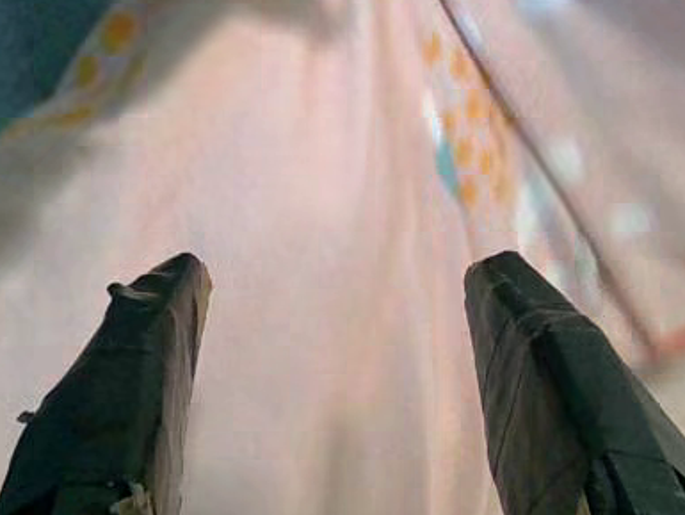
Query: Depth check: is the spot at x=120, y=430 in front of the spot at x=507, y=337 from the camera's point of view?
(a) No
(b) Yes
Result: b
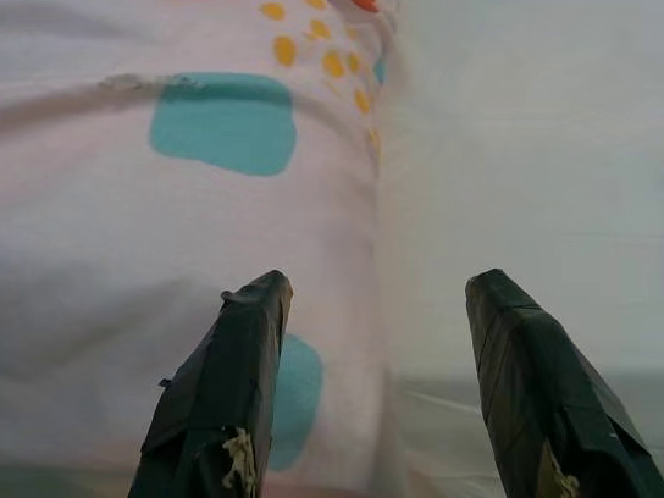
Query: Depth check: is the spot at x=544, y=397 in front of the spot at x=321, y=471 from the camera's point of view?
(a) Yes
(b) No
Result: a
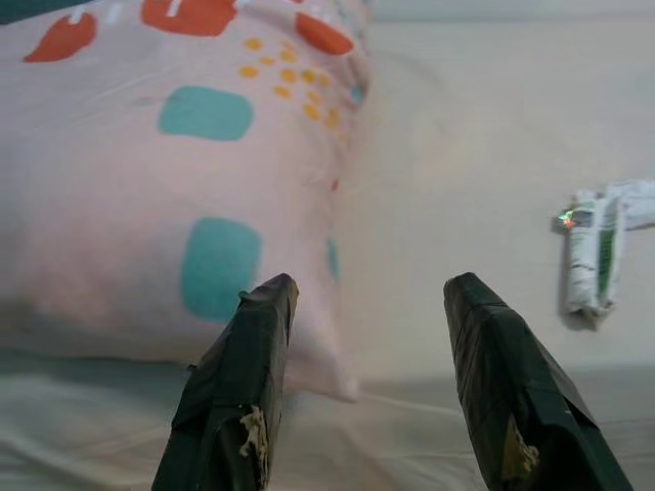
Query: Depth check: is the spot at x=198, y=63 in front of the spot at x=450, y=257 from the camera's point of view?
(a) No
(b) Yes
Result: b
